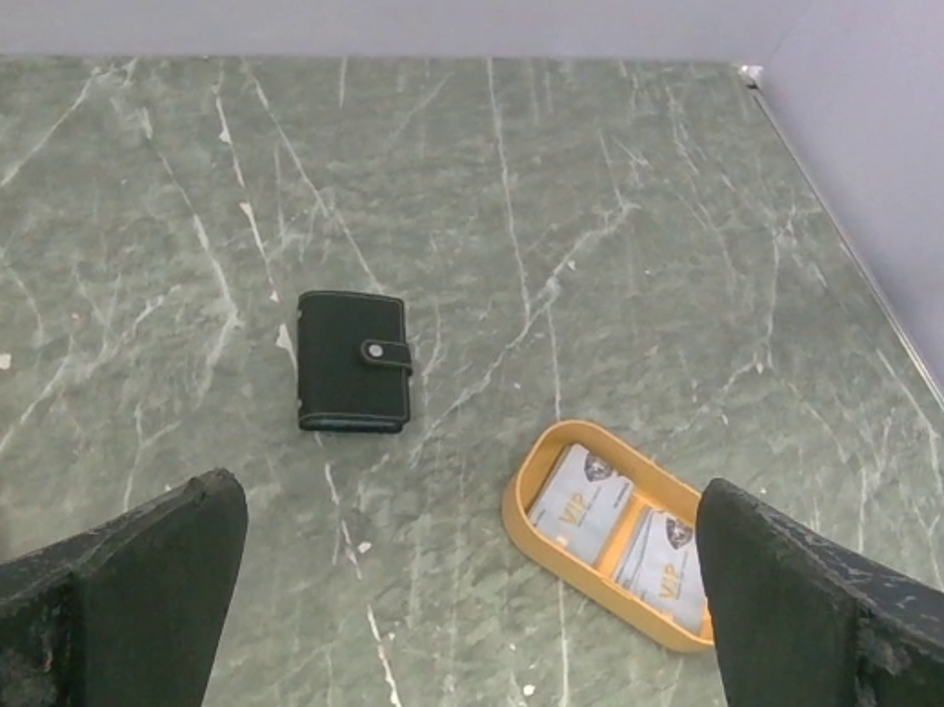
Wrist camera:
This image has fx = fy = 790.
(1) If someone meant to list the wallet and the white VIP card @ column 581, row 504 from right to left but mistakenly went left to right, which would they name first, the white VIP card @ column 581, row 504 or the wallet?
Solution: The wallet
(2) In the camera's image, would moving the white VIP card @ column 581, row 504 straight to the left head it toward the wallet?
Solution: Yes
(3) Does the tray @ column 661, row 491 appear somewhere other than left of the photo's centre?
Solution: Yes
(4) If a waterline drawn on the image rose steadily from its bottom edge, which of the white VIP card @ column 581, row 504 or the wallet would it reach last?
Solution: The wallet
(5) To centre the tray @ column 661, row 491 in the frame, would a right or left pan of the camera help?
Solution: Right
